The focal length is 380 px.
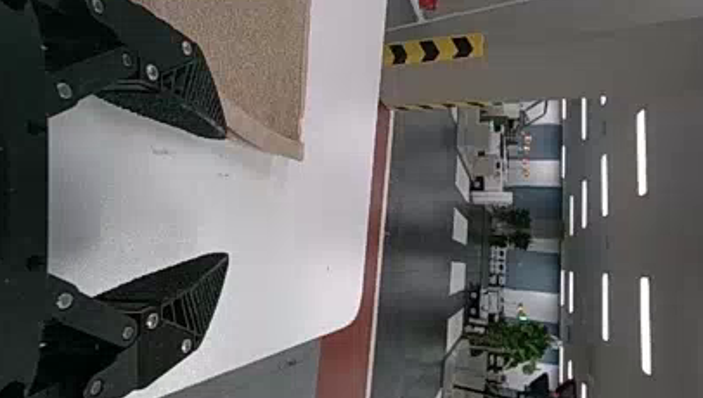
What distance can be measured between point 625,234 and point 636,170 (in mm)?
1098

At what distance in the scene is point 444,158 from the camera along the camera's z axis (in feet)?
18.187

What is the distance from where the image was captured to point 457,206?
6.849 m

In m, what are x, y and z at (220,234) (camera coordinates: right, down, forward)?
(-0.089, 0.024, 0.258)

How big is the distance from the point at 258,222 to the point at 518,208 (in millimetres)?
15476

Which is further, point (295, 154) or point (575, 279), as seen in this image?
point (575, 279)

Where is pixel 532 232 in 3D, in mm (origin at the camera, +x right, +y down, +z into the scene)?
(6960, 1297, 14229)

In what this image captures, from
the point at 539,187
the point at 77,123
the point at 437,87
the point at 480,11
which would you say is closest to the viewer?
the point at 77,123

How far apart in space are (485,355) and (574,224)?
5281mm

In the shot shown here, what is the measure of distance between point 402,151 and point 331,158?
10.667ft

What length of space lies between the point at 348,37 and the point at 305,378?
198.4cm

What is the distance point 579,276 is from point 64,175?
11.866 meters

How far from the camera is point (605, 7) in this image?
178.1 cm

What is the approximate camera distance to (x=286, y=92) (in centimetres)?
30.7

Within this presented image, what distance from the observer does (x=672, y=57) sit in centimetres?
193.0

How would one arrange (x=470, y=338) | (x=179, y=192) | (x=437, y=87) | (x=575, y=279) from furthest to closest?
1. (x=575, y=279)
2. (x=470, y=338)
3. (x=437, y=87)
4. (x=179, y=192)

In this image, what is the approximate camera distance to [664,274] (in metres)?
4.471

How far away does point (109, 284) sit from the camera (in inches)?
7.58

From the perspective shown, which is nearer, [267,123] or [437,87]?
[267,123]

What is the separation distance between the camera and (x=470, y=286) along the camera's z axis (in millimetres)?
8779

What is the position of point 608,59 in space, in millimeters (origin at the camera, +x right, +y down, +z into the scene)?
(1417, -769, 2002)

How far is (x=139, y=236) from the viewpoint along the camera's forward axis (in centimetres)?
20.5

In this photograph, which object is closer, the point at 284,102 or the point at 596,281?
the point at 284,102
